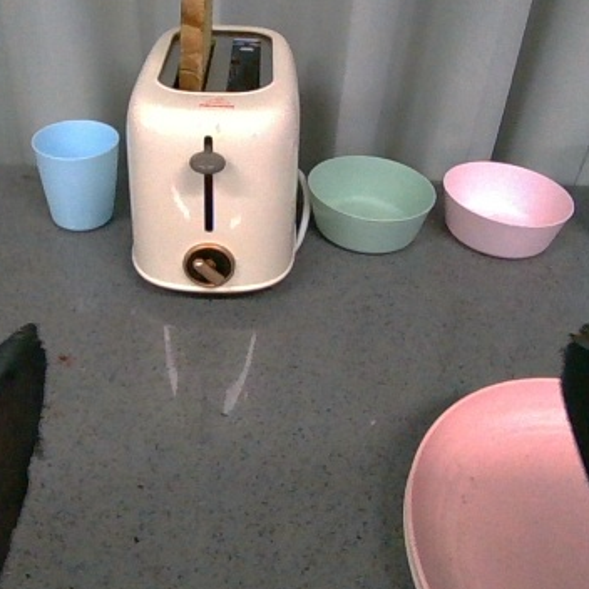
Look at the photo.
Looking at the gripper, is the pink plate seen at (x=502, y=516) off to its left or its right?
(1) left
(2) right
(2)
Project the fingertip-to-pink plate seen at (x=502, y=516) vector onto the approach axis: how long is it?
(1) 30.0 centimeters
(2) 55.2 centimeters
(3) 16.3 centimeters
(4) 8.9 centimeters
(3)
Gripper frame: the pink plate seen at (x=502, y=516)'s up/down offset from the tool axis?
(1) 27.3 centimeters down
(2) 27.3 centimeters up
(1)
